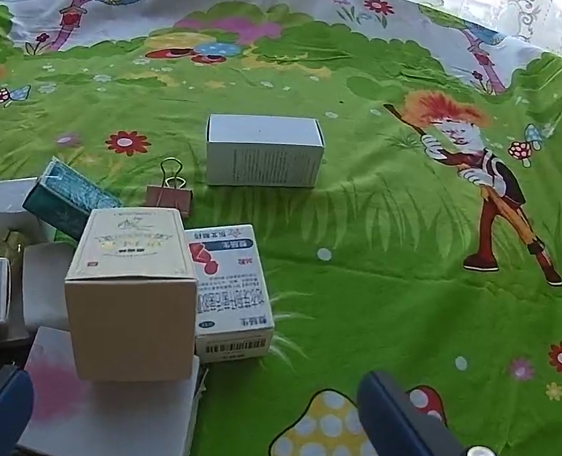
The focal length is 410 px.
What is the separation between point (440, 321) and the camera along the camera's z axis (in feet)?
0.846

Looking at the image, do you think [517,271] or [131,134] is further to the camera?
[131,134]

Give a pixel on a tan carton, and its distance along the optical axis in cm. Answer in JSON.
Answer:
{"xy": [134, 296], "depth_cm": 14.3}

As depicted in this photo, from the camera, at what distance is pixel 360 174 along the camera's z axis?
0.337 m

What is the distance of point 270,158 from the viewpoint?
290mm

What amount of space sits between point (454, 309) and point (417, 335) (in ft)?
0.129

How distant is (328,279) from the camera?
266 millimetres

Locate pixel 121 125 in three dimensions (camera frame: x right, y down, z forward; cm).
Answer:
(-14.0, -9.5, 34.1)

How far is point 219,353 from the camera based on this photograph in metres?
0.203

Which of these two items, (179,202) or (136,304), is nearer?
(136,304)

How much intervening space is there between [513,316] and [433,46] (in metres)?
0.400

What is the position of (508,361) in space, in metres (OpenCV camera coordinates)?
(0.166, 0.088, 0.246)

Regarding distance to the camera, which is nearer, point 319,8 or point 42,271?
point 42,271

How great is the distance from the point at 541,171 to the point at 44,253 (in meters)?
0.470

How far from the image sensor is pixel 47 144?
313 millimetres

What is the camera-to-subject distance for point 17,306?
0.200 m

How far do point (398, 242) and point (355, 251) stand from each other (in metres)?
0.038

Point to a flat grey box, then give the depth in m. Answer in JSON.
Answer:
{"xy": [118, 416], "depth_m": 0.160}

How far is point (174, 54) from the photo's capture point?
44.1 cm
